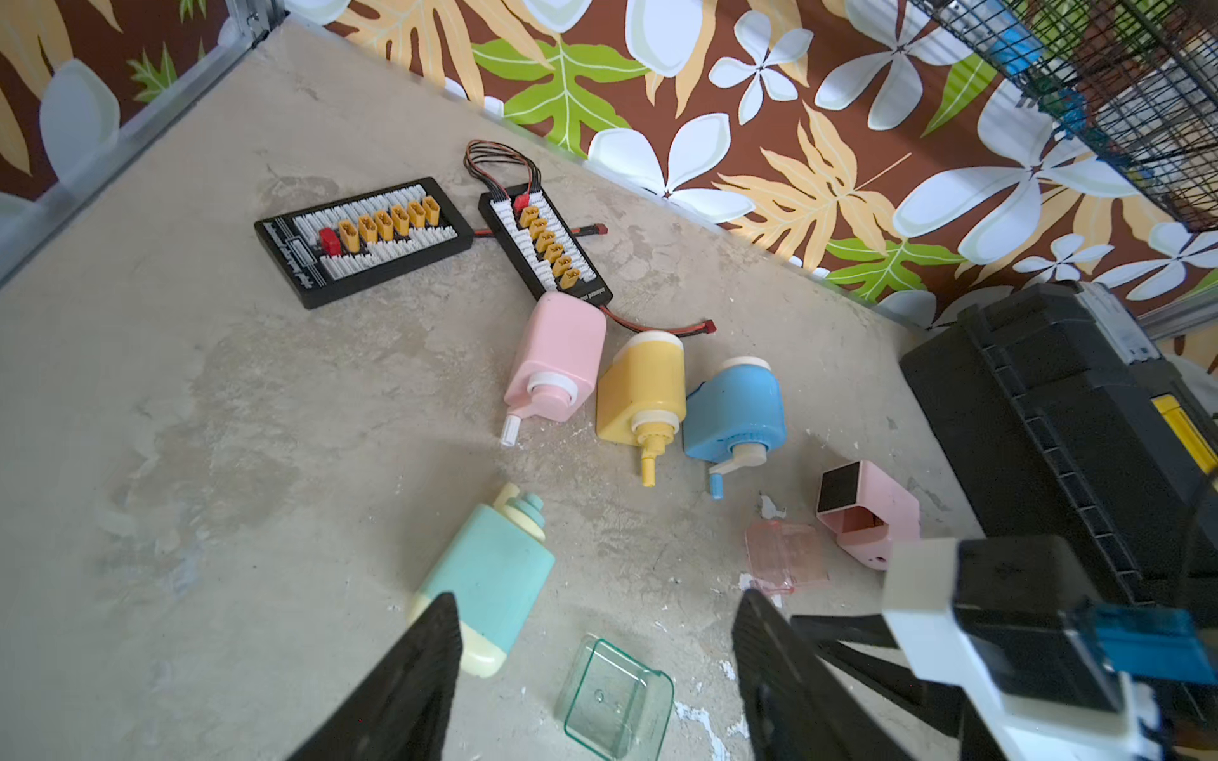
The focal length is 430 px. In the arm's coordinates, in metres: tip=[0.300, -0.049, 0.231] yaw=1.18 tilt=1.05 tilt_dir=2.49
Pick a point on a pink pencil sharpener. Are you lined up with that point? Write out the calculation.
Pink pencil sharpener: at (556, 366)
Where the gripper would land if lowered vertically: (487, 626)
Gap right in the image: about 0.027 m
Gap up in the image: about 0.143 m
Image right, in the arm's axes = (cos(yaw), sin(yaw)) = (cos(1.18), sin(1.18)) = (0.381, 0.925)
Image up, in the arm's axes = (-sin(yaw), cos(yaw)) = (-0.925, 0.381)
Move = gap right * image right + gap up * image up = 0.027 * (0.381, 0.925) + 0.143 * (-0.925, 0.381) = (-0.122, 0.079) m
New position = tip + move = (0.300, -0.049) + (-0.122, 0.079) = (0.178, 0.030) m
Length of the move = sqrt((-0.122)^2 + 0.079^2) = 0.145 m
Lined up (within 0.02 m)? 0.145 >= 0.02, so no
